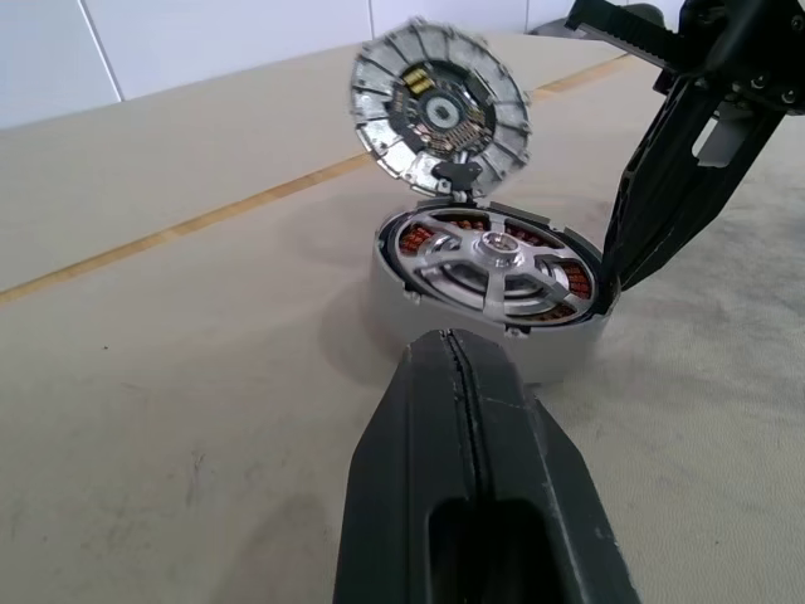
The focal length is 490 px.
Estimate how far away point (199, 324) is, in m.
0.21
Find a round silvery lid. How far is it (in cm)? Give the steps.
Position in the image: (440, 110)
Endpoints: (381, 38), (496, 185)
Apparent size = √((496 − 381)² + (185 − 38)²) = 187 px
Physical size ≈ 7.5 cm
Distance = focal length × physical size ÷ apparent size = 490 × 7.5 ÷ 187 = 19.7 cm
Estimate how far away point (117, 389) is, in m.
0.18
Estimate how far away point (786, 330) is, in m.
0.18
